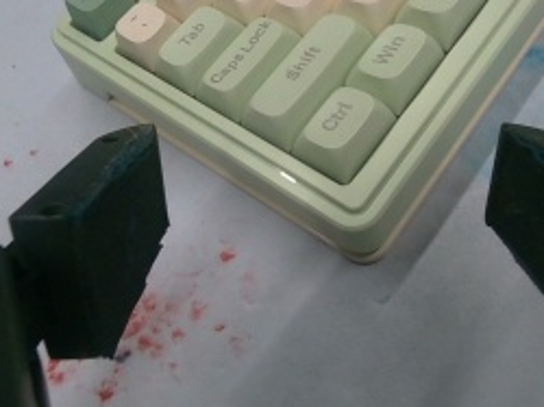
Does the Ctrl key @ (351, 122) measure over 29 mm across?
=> no
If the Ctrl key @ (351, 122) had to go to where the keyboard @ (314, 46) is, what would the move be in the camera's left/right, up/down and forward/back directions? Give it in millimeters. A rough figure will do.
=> left 9 mm, up 23 mm, forward 14 mm
